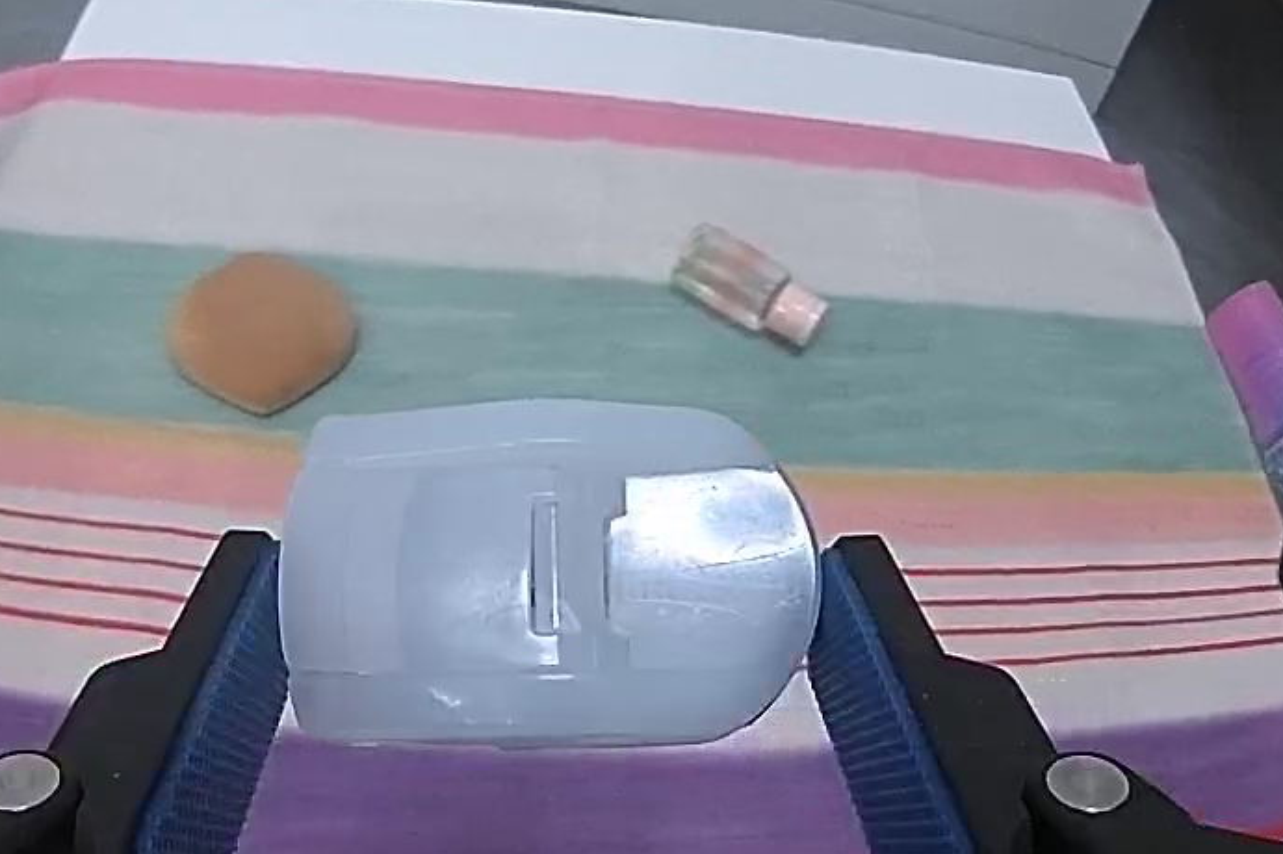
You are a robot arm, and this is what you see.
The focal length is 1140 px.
To move the brown sponge toward the middle of the image, do I slide it right or left?
right

Would cropping away the right half of the photo leave the brown sponge in it?
yes

